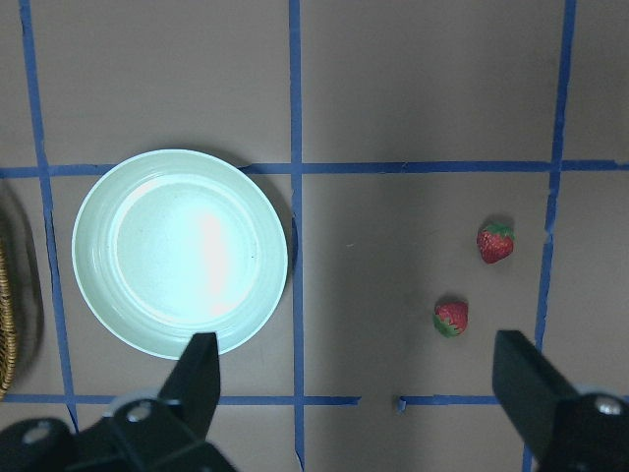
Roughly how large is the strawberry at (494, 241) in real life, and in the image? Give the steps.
Real size ≈ 3.3 cm
Edges: (479, 250), (513, 232)
Size in the image = √((513 − 479)² + (250 − 232)²) = 38 px
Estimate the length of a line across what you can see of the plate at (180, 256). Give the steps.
Real size ≈ 19.6 cm
Edges: (72, 264), (285, 241)
Size in the image = √((285 − 72)² + (264 − 241)²) = 214 px
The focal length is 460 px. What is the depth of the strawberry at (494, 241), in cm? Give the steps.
Distance from the camera = focal length × real size ÷ size in the image = 460 × 3.3 ÷ 38 = 39.9 cm
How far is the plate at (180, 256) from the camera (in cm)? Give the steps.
Distance from the camera = focal length × real size ÷ size in the image = 460 × 19.6 ÷ 214 = 42.1 cm
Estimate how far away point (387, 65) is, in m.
0.404
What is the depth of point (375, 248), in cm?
43.7
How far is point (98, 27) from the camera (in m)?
0.402
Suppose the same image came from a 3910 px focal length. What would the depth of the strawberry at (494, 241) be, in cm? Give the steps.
Distance from the camera = focal length × real size ÷ size in the image = 3910 × 3.3 ÷ 38 = 339.6 cm
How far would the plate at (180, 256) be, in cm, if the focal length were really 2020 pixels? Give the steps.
Distance from the camera = focal length × real size ÷ size in the image = 2020 × 19.6 ÷ 214 = 185.0 cm
